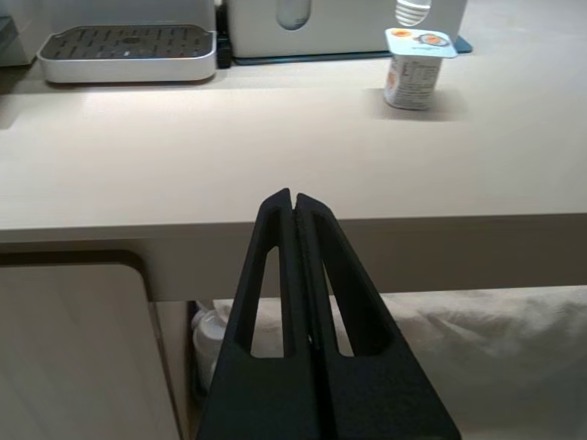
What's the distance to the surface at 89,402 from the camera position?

0.523 metres

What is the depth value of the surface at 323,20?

0.564 metres

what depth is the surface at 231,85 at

0.534 metres

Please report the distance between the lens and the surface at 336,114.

0.498 metres

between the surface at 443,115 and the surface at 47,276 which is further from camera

The surface at 443,115

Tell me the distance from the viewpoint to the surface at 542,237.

0.420 metres

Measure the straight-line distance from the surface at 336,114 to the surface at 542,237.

0.216 metres

